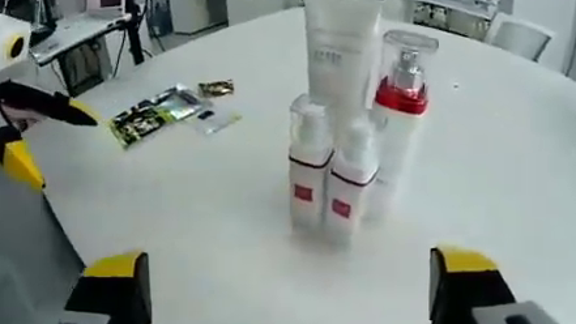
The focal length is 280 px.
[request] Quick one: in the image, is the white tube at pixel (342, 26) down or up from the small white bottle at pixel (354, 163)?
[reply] up
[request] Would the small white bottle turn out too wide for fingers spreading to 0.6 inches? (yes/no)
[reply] yes
